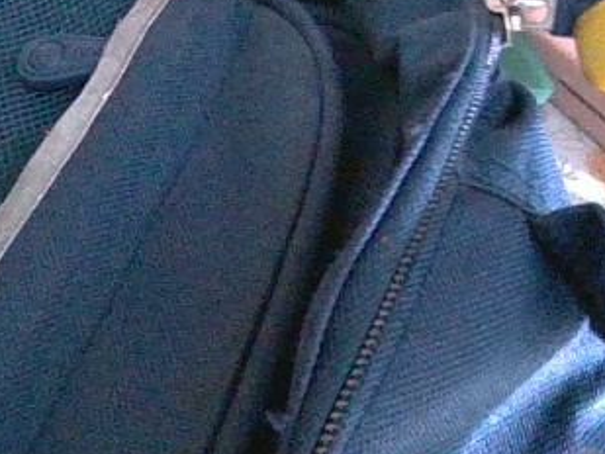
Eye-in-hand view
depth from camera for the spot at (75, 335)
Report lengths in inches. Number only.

5.0

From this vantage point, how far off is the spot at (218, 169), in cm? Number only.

14.6

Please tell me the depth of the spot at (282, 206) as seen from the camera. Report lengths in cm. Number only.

13.7

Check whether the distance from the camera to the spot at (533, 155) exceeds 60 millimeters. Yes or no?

Yes.

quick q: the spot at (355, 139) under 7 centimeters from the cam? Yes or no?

No.

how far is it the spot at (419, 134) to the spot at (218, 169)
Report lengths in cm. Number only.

4.6

